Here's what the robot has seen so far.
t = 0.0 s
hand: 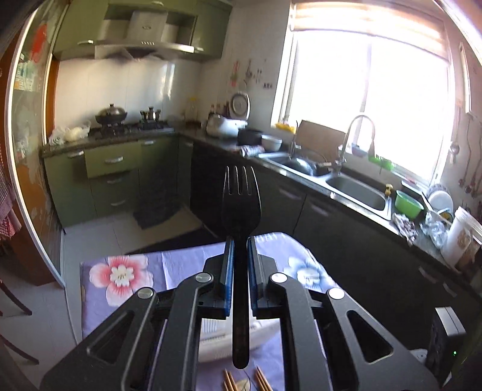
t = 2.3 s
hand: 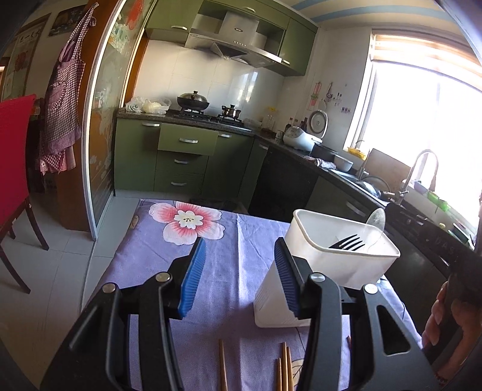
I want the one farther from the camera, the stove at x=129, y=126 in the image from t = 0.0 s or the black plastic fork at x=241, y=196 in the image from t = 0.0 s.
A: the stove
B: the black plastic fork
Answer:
A: the stove
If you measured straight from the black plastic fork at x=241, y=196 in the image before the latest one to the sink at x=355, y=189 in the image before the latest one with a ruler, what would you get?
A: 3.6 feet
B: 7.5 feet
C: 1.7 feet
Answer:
A: 3.6 feet
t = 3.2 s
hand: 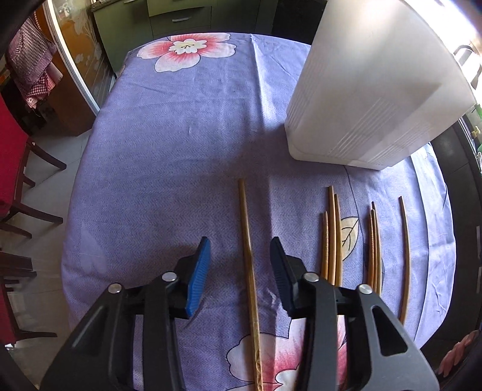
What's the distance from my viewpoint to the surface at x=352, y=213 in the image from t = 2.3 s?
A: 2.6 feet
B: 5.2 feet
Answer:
A: 2.6 feet
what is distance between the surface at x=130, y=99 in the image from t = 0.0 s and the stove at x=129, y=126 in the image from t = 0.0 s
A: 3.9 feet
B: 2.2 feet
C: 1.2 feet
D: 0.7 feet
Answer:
C: 1.2 feet
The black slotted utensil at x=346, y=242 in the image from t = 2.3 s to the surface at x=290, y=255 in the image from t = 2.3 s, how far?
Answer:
0.4 feet
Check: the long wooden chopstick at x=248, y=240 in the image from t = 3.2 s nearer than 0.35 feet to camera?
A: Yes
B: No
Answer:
B: No
